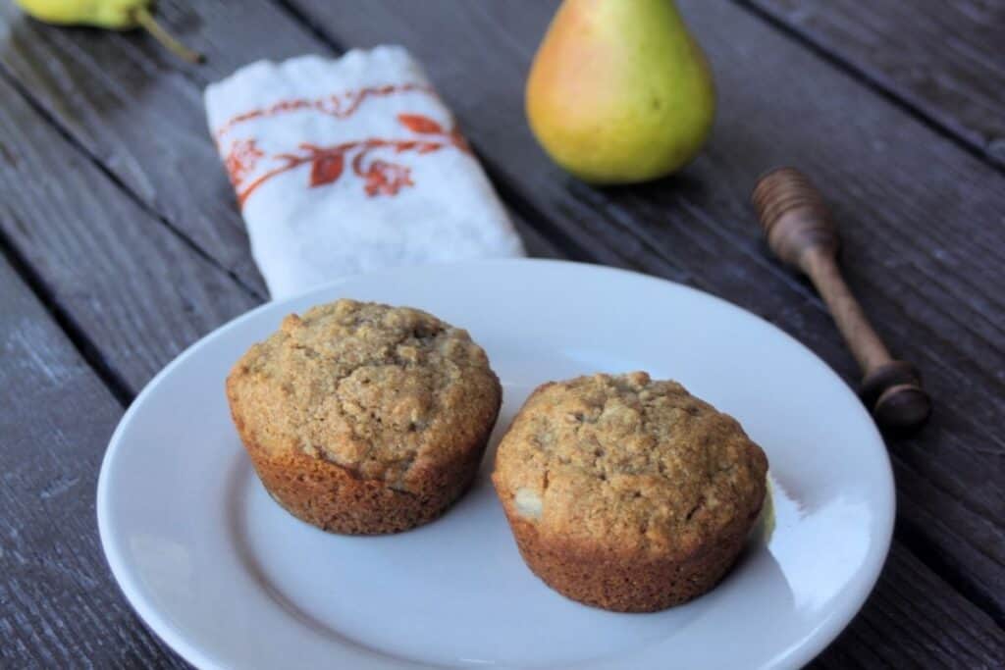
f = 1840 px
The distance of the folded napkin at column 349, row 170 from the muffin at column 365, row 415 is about 161 mm.
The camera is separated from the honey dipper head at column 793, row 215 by 606 mm.
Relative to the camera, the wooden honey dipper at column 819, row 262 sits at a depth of 595 mm.
